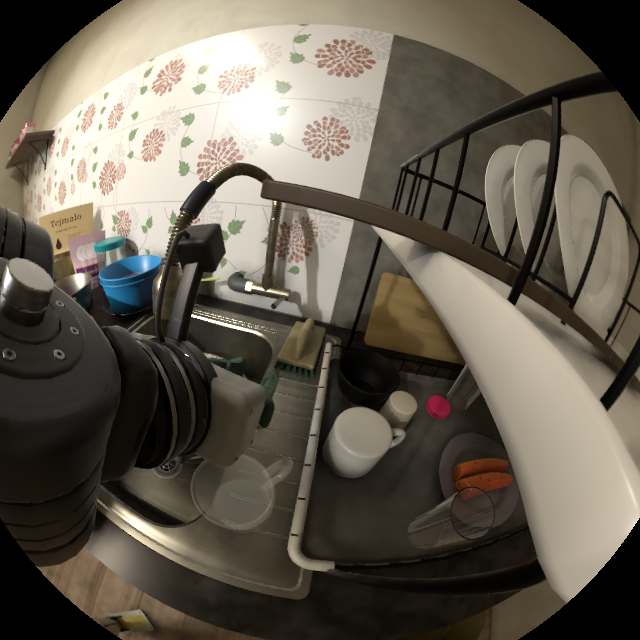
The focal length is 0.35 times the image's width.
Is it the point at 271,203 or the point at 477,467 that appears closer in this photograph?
the point at 477,467

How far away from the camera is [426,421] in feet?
1.173

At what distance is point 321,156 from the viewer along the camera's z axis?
15.50 inches

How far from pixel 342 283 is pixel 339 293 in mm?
27

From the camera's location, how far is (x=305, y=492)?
0.617 feet

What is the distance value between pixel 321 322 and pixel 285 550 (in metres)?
0.508

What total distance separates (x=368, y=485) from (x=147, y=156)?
908 millimetres

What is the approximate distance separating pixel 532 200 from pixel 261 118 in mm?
526

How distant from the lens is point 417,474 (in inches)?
10.41

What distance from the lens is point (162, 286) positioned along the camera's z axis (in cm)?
9.2

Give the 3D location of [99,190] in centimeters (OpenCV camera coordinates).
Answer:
(-79.8, -46.9, 43.9)

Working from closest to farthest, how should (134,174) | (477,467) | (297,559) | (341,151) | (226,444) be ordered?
(226,444) < (297,559) < (477,467) < (341,151) < (134,174)

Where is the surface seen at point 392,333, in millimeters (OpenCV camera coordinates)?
(175, 33, 528)

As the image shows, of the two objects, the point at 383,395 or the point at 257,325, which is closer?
the point at 383,395

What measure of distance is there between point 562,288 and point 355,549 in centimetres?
38.0

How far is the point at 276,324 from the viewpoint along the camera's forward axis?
54.5cm

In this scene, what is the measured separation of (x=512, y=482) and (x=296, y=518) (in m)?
0.374

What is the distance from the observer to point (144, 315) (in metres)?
0.460

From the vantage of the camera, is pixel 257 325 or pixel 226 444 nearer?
pixel 226 444

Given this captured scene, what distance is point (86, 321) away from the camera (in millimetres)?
44

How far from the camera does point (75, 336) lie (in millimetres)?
34

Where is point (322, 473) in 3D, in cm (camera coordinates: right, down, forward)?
(0.3, 20.7, 25.7)

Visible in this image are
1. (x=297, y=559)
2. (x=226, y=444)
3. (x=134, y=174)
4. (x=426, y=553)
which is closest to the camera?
(x=226, y=444)
